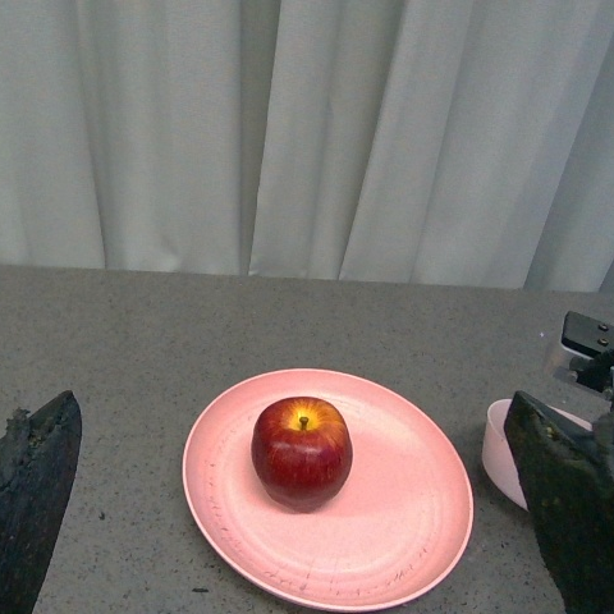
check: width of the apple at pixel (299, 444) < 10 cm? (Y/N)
Y
